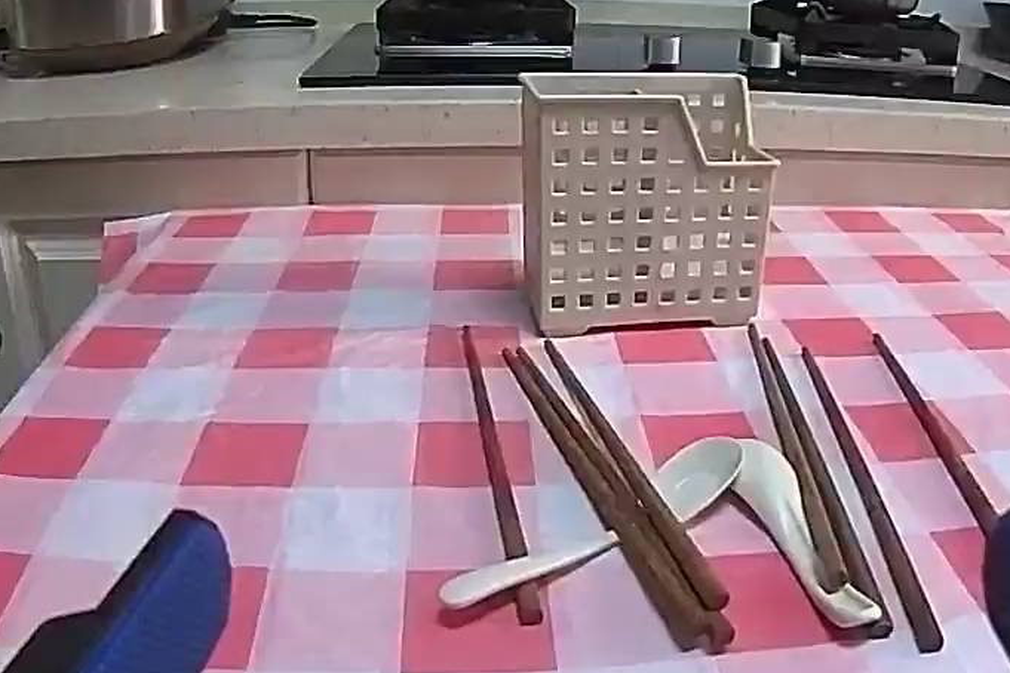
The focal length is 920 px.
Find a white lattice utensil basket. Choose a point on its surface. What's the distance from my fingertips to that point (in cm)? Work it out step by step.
Where the fingertips would meet: pixel (605, 500), depth ~ 13.1 cm
White lattice utensil basket: pixel (648, 187), depth ~ 53.7 cm
Ahead = object depth - fingertip depth = 53.7 - 13.1 = 40.6 cm
Right of the fingertips ~ 2.5 cm
Down from the fingertips ~ -7.9 cm
Distance = sqrt(ahead**2 + right**2 + down**2) = sqrt(40.6**2 + 2.5**2 + (-7.9)**2) = 41.4 cm
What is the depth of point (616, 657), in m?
0.31
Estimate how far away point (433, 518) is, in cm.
38.4
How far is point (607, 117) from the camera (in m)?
0.52
